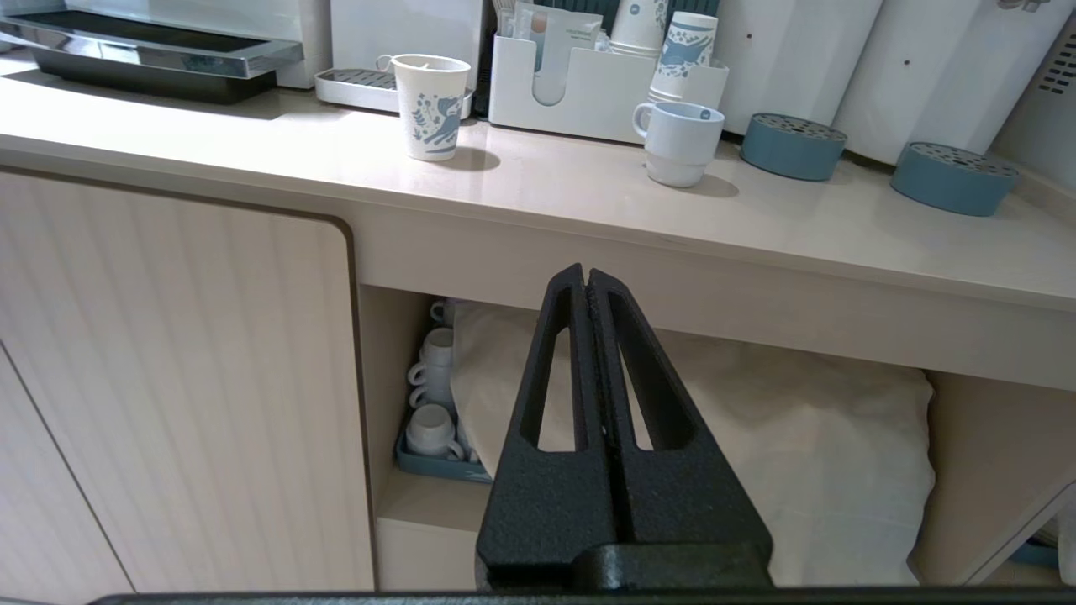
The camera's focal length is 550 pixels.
(1) The cup @ (682, 133): how wide? Tell me briefly.
Solution: 7.5 centimeters, roughly.
